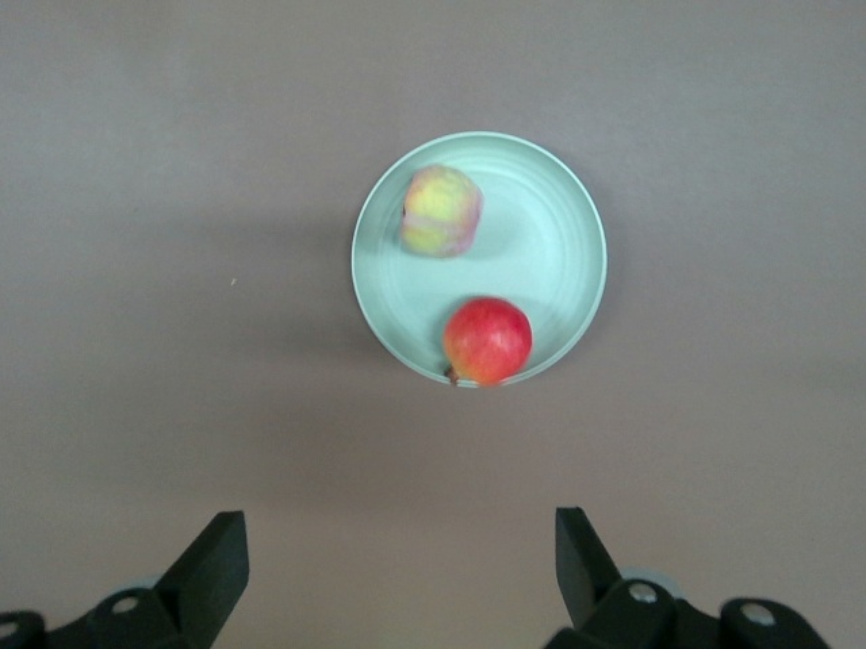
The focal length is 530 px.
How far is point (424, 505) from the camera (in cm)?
55.4
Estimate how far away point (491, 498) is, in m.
0.542
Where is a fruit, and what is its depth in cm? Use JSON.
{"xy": [489, 331], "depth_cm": 43.4}
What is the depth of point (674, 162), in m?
0.442
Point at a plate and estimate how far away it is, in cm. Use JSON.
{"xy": [536, 256], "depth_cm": 47.3}
